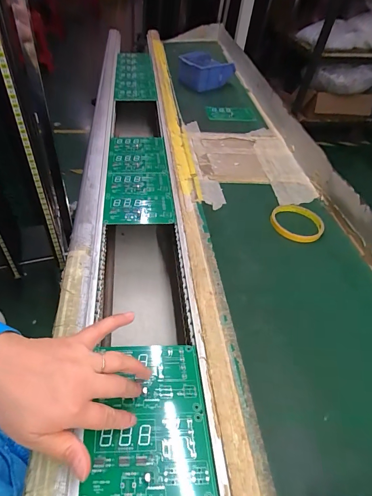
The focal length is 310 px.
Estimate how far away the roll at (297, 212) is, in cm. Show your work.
Opposite edges: (271, 213), (323, 234)
True span ≈ 9.3 cm
Apparent span = sqrt((323 - 271)^2 + (234 - 213)^2) = 56 px
Distance = focal length * true span / apparent span = 310 * 9.3 / 56 = 51.5 cm
